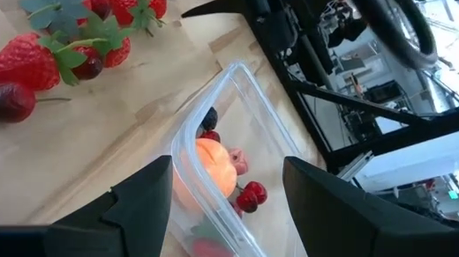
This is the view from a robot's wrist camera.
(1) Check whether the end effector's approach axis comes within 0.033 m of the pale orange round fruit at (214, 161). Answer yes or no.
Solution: No
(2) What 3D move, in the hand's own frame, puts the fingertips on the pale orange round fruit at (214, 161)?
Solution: Left: 0.002 m, down: 0.048 m, forward: 0.095 m
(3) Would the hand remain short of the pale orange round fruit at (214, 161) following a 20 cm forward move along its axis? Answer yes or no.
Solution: No
